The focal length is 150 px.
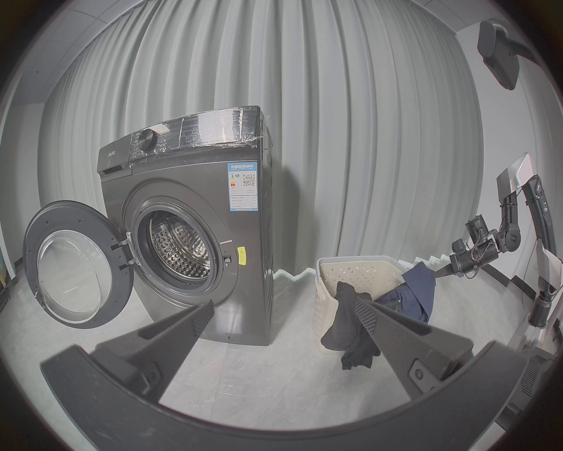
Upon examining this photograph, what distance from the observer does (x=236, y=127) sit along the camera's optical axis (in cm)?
28.2

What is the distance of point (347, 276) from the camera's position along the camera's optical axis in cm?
65.0

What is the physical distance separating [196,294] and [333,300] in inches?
17.40

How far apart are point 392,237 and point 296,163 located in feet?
2.949

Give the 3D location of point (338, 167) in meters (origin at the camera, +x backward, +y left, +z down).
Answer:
(-0.812, -0.334, -0.332)

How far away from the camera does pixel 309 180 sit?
2.828 ft

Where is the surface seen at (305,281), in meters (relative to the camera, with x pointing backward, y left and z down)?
(-1.000, -0.172, 0.385)

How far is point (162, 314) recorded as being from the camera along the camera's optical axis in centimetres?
51.0

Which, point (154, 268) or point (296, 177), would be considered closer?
point (154, 268)

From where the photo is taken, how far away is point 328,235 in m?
0.969

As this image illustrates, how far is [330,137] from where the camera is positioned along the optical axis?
0.785 meters

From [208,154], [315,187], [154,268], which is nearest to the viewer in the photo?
[208,154]

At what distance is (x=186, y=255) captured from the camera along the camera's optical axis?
0.622m

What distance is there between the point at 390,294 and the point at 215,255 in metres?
0.593

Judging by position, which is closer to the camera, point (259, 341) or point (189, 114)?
point (259, 341)

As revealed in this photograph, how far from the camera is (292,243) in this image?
97.0 cm

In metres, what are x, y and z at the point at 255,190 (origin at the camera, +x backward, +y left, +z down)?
(-0.334, 0.057, -0.077)

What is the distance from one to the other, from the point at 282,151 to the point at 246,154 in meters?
0.611

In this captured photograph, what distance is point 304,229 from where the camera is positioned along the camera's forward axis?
3.109ft

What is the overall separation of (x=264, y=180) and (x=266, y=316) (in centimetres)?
43.9

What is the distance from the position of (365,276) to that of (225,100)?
118.2cm

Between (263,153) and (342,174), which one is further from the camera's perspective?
(342,174)

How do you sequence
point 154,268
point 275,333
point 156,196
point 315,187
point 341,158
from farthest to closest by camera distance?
point 315,187
point 341,158
point 275,333
point 154,268
point 156,196
